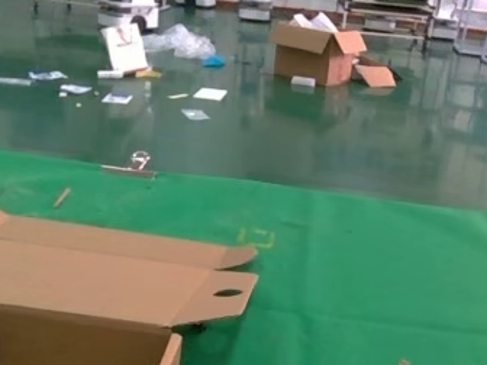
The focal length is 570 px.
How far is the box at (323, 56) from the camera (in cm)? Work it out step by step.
Actual size ≈ 55.6 cm
Edge pixels: (275, 52), (352, 59)
Size in pixels = sqrt((352 - 275)^2 + (59 - 52)^2) = 77 px
Distance = focal length * actual size / size in pixels = 570 * 55.6 / 77 = 411.6 cm
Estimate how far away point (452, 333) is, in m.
0.500
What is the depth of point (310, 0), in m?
5.851
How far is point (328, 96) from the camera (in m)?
3.961
